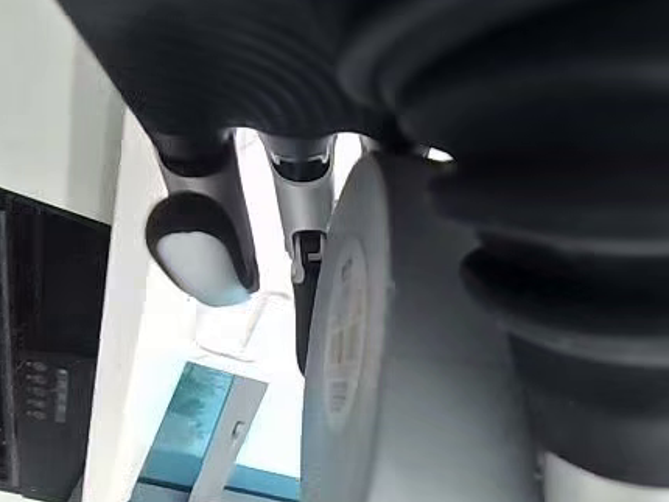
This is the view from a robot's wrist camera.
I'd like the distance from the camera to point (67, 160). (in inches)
21.0 inches
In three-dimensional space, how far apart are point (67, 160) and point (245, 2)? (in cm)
53.2 centimetres
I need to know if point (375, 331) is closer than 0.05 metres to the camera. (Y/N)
N
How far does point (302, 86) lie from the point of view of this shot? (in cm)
8.1 centimetres
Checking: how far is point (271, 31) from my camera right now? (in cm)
7.2 centimetres
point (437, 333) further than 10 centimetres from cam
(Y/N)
N
